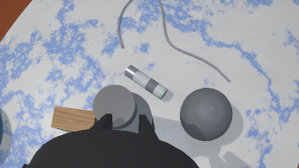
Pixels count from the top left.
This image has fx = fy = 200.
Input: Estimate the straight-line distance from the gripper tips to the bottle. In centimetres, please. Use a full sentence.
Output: The bottle sits 1.1 cm from the gripper's fingertips.
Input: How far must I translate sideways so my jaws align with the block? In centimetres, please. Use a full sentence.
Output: The left-right offset of the block with respect to the end effector is 8.5 cm to the left.
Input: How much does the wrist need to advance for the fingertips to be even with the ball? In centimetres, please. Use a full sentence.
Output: Only counting the approach direction, the ball is forward of the fingertip plane by 7.1 cm.
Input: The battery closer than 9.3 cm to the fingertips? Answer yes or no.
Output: no
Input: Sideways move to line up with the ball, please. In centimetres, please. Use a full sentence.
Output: Laterally, the ball lies away from the gripper tips by 8.0 cm to the right.
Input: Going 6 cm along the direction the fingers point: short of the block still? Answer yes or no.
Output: yes
